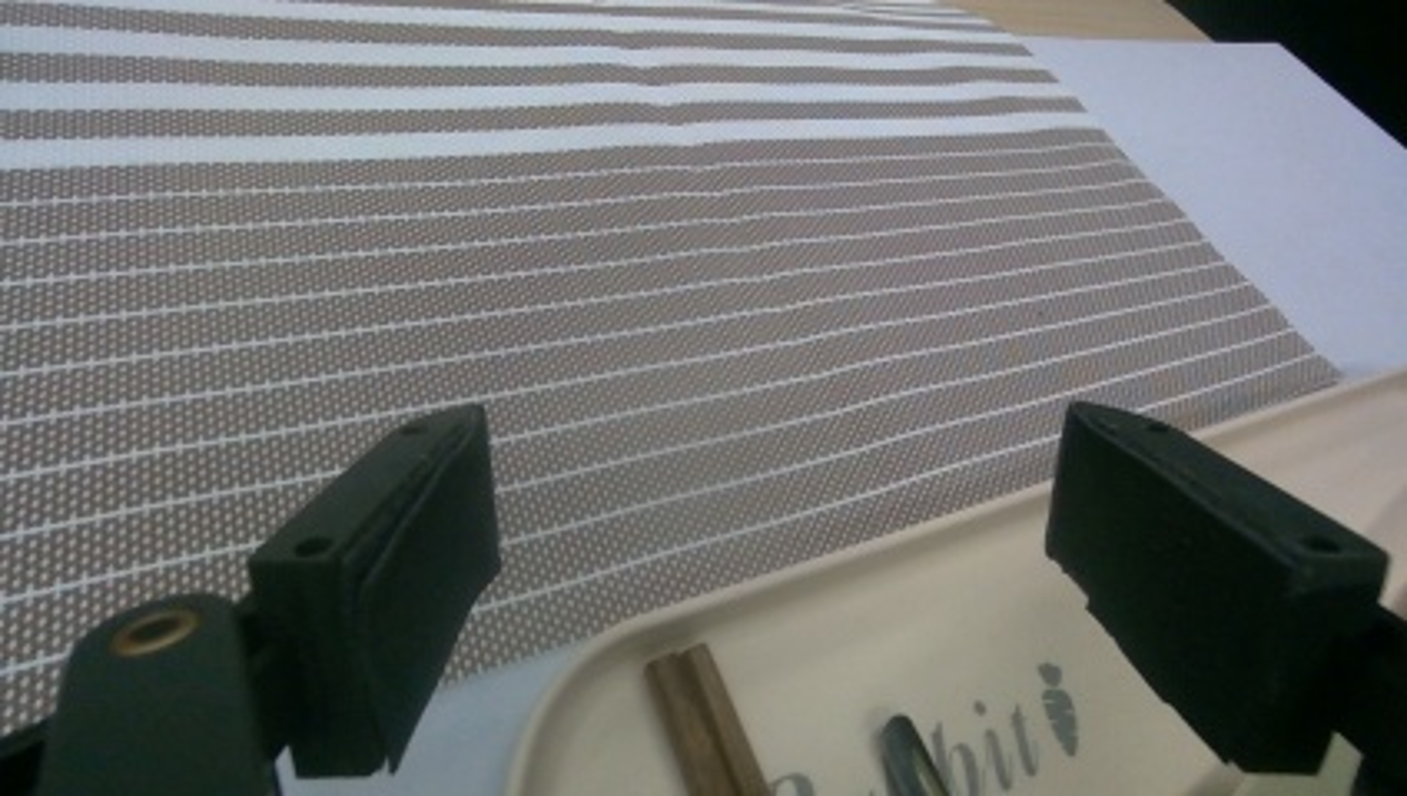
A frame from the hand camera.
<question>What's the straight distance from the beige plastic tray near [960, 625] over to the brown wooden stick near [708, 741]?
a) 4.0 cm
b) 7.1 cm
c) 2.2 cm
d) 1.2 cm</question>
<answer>b) 7.1 cm</answer>
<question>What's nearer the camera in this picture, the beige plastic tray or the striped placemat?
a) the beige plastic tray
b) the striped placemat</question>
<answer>a) the beige plastic tray</answer>
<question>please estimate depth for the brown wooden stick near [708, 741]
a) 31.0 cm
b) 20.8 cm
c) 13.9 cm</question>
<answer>c) 13.9 cm</answer>
